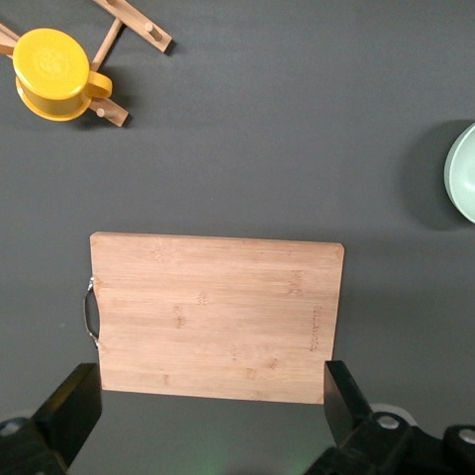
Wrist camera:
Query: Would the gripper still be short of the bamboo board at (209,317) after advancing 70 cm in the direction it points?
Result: No.
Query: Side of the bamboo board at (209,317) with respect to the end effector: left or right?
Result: Left.
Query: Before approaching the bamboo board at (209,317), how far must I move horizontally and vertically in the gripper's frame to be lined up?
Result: 2.9 cm left / 7.2 cm down.
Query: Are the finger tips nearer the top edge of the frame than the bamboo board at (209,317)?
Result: No.
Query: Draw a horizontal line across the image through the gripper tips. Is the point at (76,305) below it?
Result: No.
